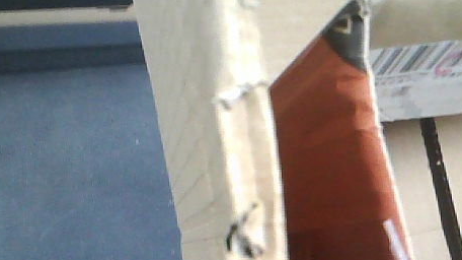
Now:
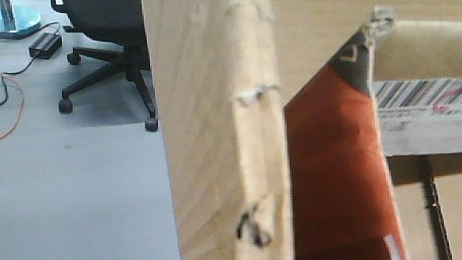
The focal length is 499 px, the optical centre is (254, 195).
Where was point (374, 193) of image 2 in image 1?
[372, 172]
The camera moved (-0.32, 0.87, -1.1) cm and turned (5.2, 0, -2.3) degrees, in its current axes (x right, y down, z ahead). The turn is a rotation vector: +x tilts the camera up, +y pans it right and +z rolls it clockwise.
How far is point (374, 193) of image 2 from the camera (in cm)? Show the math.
Match in image 1: (372, 172)
Lens distortion: small
Without the rotation = (372, 172) rotated by (-5.2, 0, 2.3) degrees = (372, 222)
Shift in y = 222 - 193 = 29 px
Pixels from centre = 222 - 195 = 27 px
Depth = (focal length * move down - pixels from centre * move ahead) / shift = (499 * 0.87 - 27 * (-1.1)) / 29 = (434.13 - (-29.7)) / 29 = 463.83 / 29 = 16.0 cm
